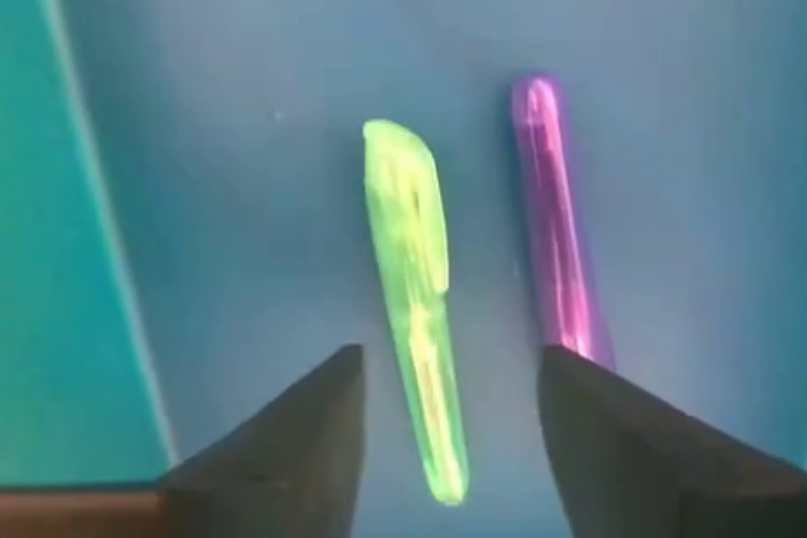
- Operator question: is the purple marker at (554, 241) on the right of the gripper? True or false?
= True.
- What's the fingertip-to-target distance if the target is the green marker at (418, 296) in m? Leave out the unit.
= 0.019
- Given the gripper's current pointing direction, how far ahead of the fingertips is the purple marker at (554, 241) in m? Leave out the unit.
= 0.020
